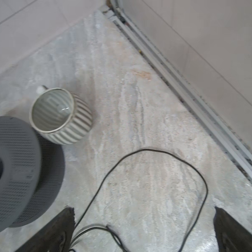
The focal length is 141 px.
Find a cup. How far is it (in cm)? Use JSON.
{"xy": [70, 122], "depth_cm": 24.9}
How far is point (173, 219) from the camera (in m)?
0.257
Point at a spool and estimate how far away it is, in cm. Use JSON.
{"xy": [13, 153], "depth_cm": 25.6}
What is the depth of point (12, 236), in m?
0.284
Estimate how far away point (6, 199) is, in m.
0.236
